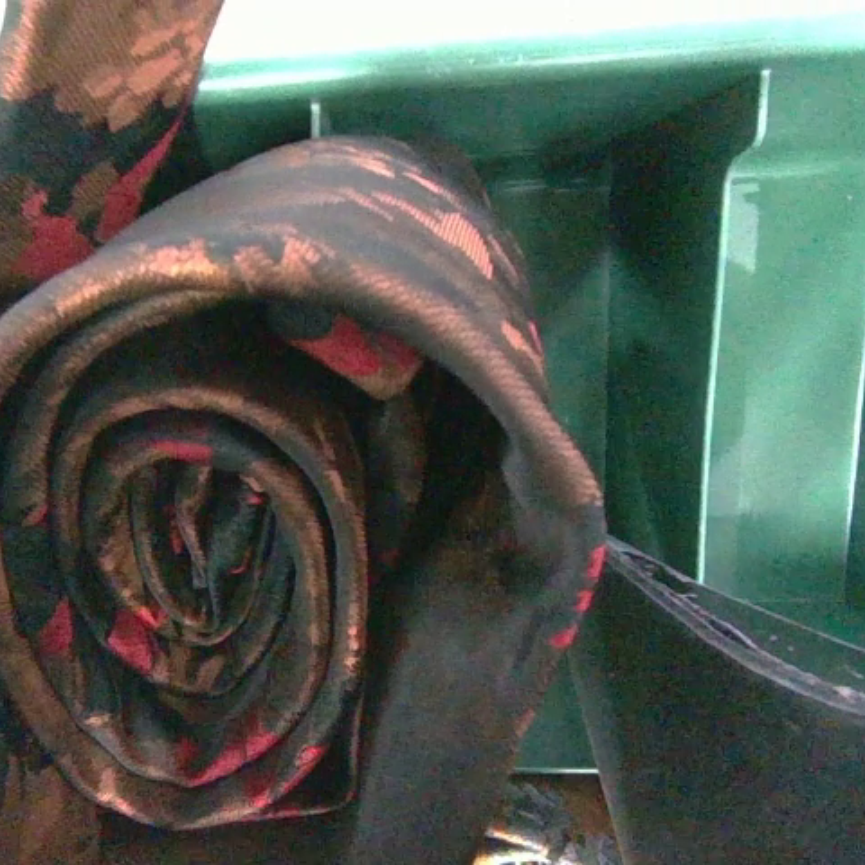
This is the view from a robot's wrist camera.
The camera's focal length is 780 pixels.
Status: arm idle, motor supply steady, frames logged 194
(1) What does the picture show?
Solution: A rolled-up length of dark fabric patterned in brown and red sits in front of a green plastic container, with a dark gripper-like part at the lower right.
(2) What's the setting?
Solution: It's a close-up in front of a ribbed green plastic wall.
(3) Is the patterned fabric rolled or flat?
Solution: Mostly rolled up
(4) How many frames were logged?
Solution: 194 frames
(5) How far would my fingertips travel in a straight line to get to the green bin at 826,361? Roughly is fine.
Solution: About 13 cm
